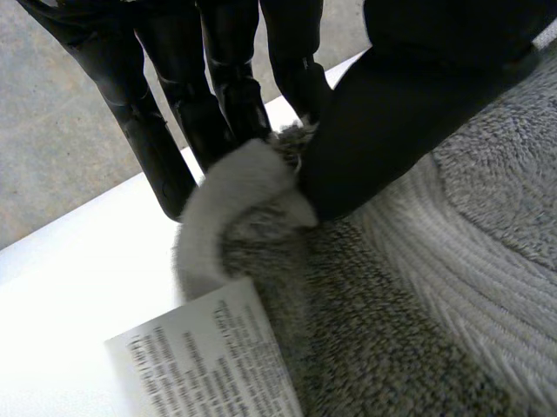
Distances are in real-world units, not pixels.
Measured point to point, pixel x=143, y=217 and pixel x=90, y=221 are 10.4 cm apart.
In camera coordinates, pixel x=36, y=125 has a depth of 43.0 cm.
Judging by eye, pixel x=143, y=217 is 34.5 cm from the camera.
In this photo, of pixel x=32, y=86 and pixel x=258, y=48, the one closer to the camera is pixel x=32, y=86.
